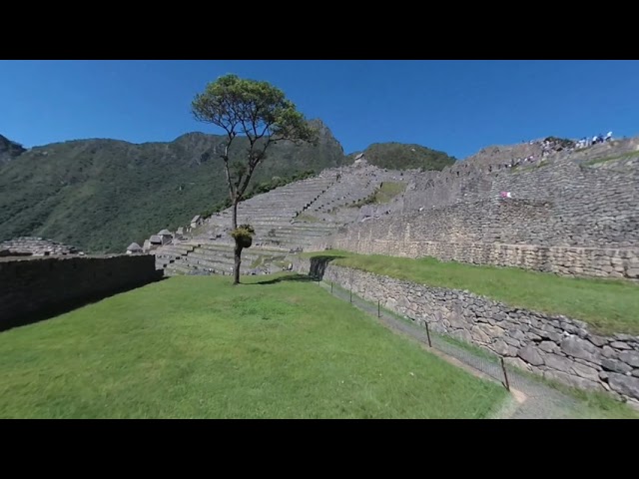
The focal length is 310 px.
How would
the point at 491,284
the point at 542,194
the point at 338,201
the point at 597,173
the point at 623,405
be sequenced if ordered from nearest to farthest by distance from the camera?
1. the point at 623,405
2. the point at 491,284
3. the point at 597,173
4. the point at 542,194
5. the point at 338,201

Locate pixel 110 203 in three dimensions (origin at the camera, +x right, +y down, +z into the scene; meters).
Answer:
(-50.47, -8.79, 74.38)

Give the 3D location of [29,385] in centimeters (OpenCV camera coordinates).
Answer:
(-474, 239, 504)

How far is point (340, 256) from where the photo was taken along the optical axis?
67.7 ft

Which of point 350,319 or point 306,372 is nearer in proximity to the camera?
point 306,372

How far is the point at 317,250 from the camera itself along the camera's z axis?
31.2m

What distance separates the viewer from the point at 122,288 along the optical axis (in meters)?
15.0

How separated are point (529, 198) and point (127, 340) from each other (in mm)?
18275

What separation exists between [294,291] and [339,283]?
3.47 meters

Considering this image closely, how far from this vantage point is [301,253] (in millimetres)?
27984

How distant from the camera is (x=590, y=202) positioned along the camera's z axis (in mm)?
11430

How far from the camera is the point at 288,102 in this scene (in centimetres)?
1764

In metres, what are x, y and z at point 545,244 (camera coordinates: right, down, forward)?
(8.16, 0.20, 11.12)

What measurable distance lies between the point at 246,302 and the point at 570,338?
31.7 ft

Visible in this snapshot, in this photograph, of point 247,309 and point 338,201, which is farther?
point 338,201

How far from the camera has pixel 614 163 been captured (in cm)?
1281

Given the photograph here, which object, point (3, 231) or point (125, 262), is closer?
point (125, 262)

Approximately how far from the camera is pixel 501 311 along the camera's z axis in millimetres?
6746

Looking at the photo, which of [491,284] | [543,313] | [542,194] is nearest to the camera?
[543,313]

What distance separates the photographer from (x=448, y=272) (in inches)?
412

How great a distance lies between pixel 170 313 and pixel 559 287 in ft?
35.1

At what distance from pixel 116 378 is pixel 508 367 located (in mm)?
7498

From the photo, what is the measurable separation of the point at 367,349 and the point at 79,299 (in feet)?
36.2
